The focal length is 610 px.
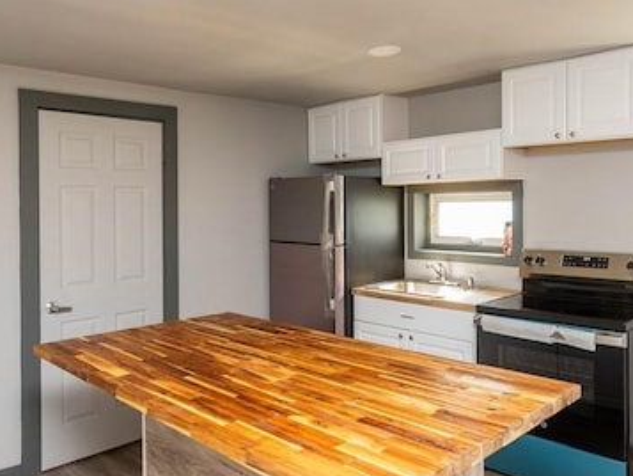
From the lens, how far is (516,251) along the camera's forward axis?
12.5 feet

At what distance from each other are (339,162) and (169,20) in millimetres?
2219

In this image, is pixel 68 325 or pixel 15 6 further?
pixel 68 325

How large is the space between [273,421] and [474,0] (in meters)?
1.77

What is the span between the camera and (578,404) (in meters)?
2.92

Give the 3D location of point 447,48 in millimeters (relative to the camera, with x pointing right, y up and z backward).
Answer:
(663, 937, -3086)

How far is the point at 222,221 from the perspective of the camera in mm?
4349

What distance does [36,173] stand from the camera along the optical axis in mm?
3534

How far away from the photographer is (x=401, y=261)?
14.8 ft

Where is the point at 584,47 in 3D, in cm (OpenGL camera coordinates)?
(133, 94, -301)

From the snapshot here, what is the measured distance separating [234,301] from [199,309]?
0.92ft

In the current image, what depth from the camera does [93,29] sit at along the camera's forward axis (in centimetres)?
282

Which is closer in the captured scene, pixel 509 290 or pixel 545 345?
pixel 545 345

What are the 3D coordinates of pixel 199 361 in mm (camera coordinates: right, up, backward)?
(-424, -456, -2244)

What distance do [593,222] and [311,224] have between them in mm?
1806

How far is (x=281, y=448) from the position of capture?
141 cm

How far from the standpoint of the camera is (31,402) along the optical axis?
3.48m

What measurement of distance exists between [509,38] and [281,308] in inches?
97.2

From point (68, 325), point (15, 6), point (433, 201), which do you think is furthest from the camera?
point (433, 201)

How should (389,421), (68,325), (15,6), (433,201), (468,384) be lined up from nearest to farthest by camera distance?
(389,421) → (468,384) → (15,6) → (68,325) → (433,201)

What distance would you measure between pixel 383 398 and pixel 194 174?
2.79 m

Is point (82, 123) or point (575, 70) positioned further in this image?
point (82, 123)

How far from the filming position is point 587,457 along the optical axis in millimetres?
2828
